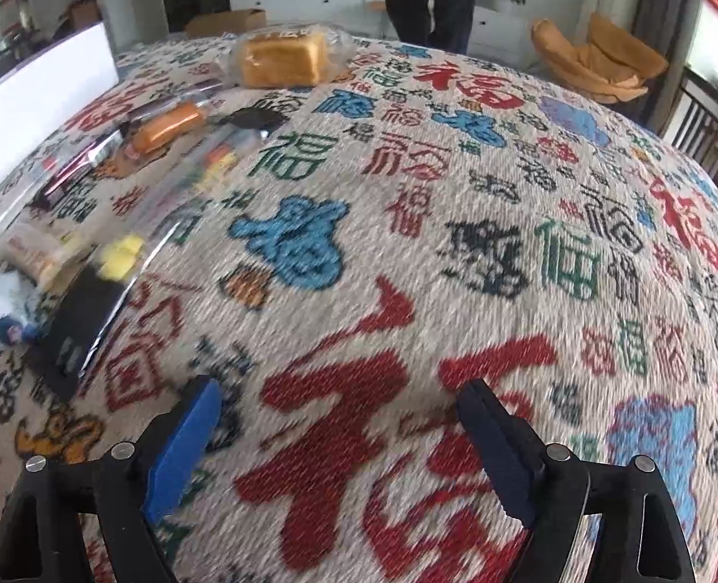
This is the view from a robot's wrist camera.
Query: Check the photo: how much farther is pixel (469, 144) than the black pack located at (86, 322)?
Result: 10.2 cm
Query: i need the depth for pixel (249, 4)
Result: 197.2 cm
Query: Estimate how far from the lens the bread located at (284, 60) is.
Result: 23.3 cm
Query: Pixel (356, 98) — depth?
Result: 25.0 cm
